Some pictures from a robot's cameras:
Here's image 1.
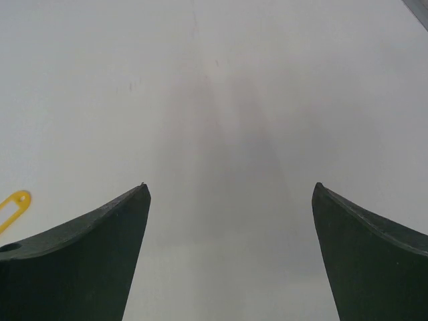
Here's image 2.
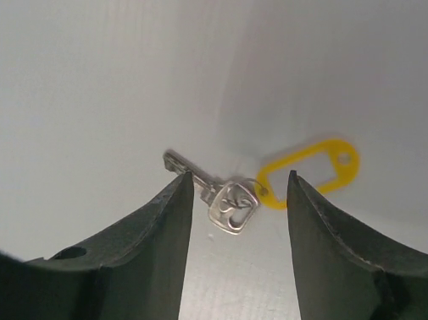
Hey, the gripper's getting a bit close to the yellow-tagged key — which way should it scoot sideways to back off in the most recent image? left
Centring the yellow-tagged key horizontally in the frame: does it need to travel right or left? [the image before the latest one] right
